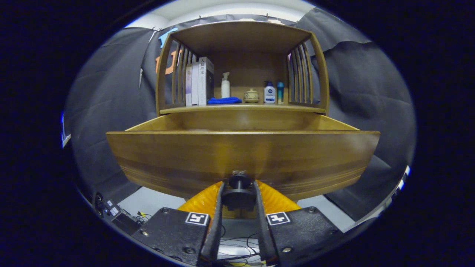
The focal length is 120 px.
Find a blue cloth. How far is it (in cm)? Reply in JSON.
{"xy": [223, 100], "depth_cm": 49.1}
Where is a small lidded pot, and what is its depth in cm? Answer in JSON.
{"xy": [251, 95], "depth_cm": 54.5}
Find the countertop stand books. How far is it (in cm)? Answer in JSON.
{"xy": [199, 81], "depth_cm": 44.8}
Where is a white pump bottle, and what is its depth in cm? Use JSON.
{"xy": [225, 86], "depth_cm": 56.1}
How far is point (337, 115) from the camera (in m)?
0.653
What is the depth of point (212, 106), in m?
0.308
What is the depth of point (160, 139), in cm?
12.6
